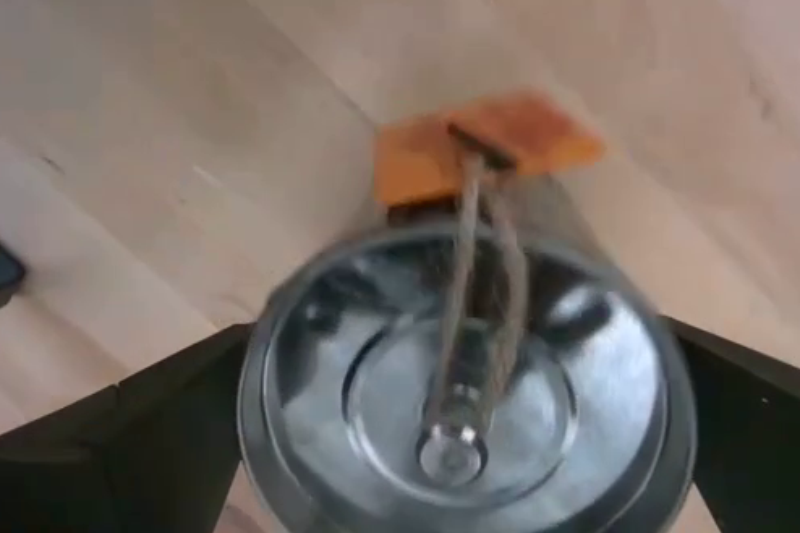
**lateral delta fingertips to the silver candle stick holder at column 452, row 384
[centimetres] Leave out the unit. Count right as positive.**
-0.3

